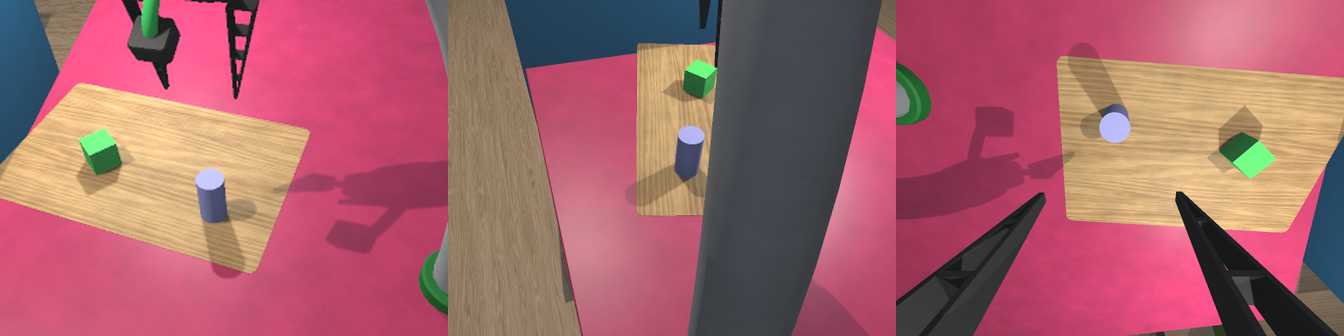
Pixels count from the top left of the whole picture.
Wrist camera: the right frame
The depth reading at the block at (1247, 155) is 28.9cm.
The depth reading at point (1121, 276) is 48.2cm.
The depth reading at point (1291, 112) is 30.6cm.
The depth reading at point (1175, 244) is 43.3cm.
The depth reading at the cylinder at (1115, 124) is 24.3cm.
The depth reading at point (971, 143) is 33.3cm.
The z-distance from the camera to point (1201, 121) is 31.3cm.
